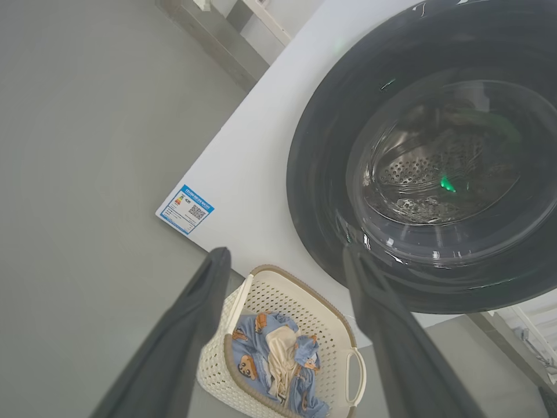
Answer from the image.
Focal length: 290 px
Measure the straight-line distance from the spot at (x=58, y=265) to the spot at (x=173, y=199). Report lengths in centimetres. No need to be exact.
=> ~19 centimetres
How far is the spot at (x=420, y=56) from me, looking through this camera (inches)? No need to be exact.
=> ~12 inches
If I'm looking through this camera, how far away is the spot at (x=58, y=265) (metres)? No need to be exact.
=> ~0.42 metres
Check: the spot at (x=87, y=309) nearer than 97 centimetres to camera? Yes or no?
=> Yes
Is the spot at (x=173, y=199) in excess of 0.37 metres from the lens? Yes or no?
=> Yes
